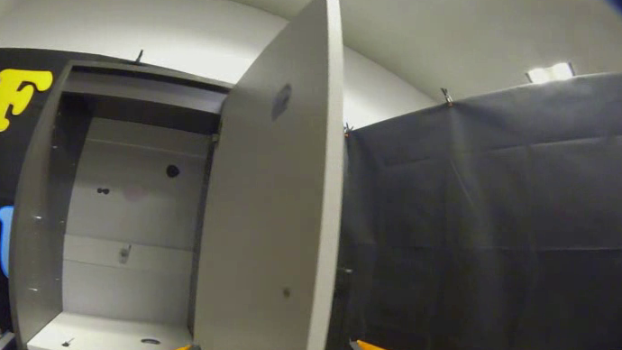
need distance the cabinet at pixel (x=41, y=246) to the spot at pixel (x=139, y=79)
Measure in cm.
=> 43 cm
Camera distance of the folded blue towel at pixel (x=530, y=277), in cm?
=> Folded blue towel not found
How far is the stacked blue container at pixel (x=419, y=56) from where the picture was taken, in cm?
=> No stacked blue container in this image
Any door in view? (yes/no)
=> Yes
which of the spot at pixel (x=376, y=12) and the spot at pixel (x=49, y=157) does the camera see from farther away
=> The spot at pixel (x=376, y=12)
